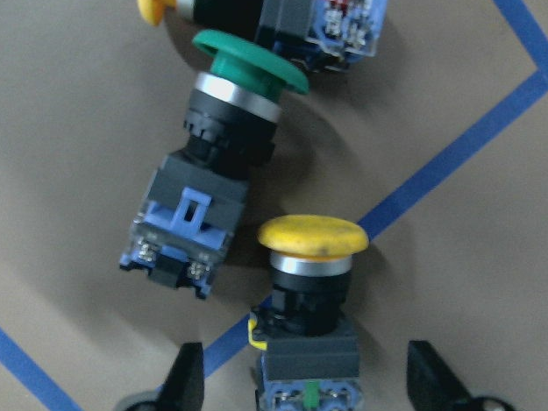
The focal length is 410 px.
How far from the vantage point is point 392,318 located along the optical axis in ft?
0.56

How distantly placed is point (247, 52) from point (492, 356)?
0.16 metres

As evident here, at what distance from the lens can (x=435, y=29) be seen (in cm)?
15.8

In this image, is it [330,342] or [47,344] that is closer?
[330,342]

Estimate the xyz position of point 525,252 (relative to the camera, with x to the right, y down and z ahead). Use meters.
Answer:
(0.108, 0.020, 0.172)

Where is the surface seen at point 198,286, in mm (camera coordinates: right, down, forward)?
(-24, 26, 130)

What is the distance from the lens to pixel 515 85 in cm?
16.3

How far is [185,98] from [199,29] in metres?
0.03

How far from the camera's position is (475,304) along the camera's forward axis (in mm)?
173

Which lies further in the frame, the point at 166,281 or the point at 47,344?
the point at 47,344

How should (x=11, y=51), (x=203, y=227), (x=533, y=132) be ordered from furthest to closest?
1. (x=533, y=132)
2. (x=11, y=51)
3. (x=203, y=227)

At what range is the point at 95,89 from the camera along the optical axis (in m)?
0.15

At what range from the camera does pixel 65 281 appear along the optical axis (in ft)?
0.52

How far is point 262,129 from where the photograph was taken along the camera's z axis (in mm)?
123

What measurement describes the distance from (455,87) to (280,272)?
102 millimetres

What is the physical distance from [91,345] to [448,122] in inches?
6.62

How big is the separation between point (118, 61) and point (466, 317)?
6.85 inches

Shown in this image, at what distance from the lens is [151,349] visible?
6.44 inches

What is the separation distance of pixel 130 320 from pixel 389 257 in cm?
10.8

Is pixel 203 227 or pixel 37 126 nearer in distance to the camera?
pixel 203 227

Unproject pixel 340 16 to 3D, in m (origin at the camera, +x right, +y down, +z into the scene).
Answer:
(0.021, -0.059, 0.126)

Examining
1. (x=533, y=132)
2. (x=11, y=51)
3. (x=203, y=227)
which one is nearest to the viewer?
(x=203, y=227)

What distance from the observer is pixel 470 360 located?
176 mm
